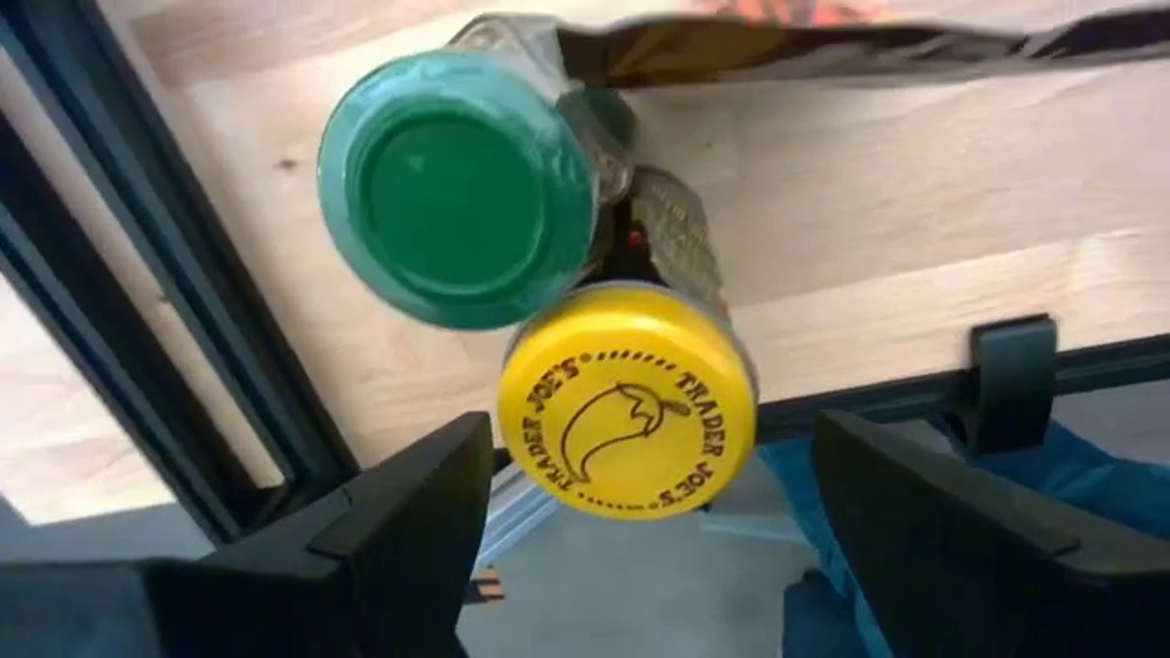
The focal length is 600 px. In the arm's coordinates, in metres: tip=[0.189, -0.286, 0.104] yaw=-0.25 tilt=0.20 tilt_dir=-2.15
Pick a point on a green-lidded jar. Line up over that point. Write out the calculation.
Green-lidded jar: at (459, 189)
Where the gripper would land: (644, 438)
Gap right in the picture ≈ -0.030 m
Gap up in the picture ≈ 0.045 m
Picture right, in the arm's axes = (cos(yaw), sin(yaw)) = (cos(-0.25), sin(-0.25)) = (0.969, -0.247)
Picture up, in the arm's axes = (-sin(yaw), cos(yaw)) = (0.247, 0.969)
Move = gap right · picture right + gap up · picture up = -0.030 · (0.969, -0.247) + 0.045 · (0.247, 0.969) = (-0.018, 0.051) m
Target = tip + move = (0.189, -0.286) + (-0.018, 0.051) = (0.171, -0.235) m
Distance to move = √((-0.018)² + 0.051²) = 0.054 m
Lined up before the move (within 0.02 m)? 0.054 ≥ 0.02, so no
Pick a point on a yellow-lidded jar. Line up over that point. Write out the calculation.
Yellow-lidded jar: at (626, 403)
Where the gripper would land: (644, 438)
Gap right in the picture ≈ -0.004 m
Gap up in the picture ≈ 0.010 m
Picture right, in the arm's axes = (cos(yaw), sin(yaw)) = (cos(-0.25), sin(-0.25)) = (0.969, -0.247)
Picture up, in the arm's axes = (-sin(yaw), cos(yaw)) = (0.247, 0.969)
Move = gap right · picture right + gap up · picture up = -0.004 · (0.969, -0.247) + 0.010 · (0.247, 0.969) = (-0.001, 0.011) m
Target = tip + move = (0.189, -0.286) + (-0.001, 0.011) = (0.188, -0.275) m
Distance to move = √((-0.001)² + 0.011²) = 0.011 m
Lined up before the move (within 0.02 m)? 0.011 < 0.02, so yes
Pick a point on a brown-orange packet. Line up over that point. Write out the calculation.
Brown-orange packet: at (805, 37)
Where the gripper would land: (644, 438)
Gap right in the picture ≈ 0.046 m
Gap up in the picture ≈ 0.060 m
Picture right, in the arm's axes = (cos(yaw), sin(yaw)) = (cos(-0.25), sin(-0.25)) = (0.969, -0.247)
Picture up, in the arm's axes = (-sin(yaw), cos(yaw)) = (0.247, 0.969)
Move = gap right · picture right + gap up · picture up = 0.046 · (0.969, -0.247) + 0.060 · (0.247, 0.969) = (0.059, 0.047) m
Target = tip + move = (0.189, -0.286) + (0.059, 0.047) = (0.248, -0.239) m
Distance to move = √(0.059² + 0.047²) = 0.075 m
Lined up before the move (within 0.02 m)? 0.075 ≥ 0.02, so no
